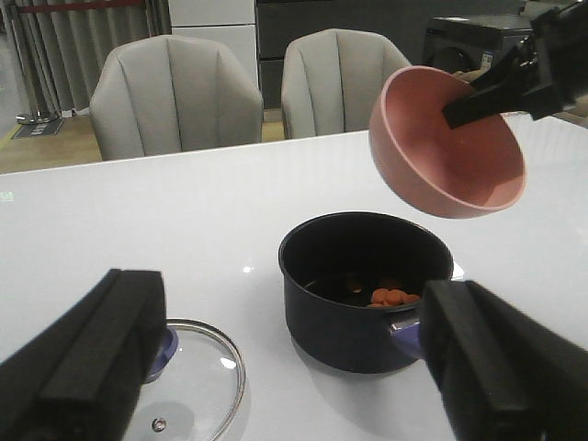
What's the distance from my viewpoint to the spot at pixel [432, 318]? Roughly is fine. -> Close to 10 cm.
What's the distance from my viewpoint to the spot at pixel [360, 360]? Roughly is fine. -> Close to 41 cm.
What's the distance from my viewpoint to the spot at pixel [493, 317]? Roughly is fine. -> Close to 9 cm.
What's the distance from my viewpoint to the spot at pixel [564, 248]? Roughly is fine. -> Close to 59 cm.
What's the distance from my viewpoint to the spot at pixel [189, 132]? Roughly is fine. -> Close to 138 cm.
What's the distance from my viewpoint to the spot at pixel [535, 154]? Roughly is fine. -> Close to 89 cm.
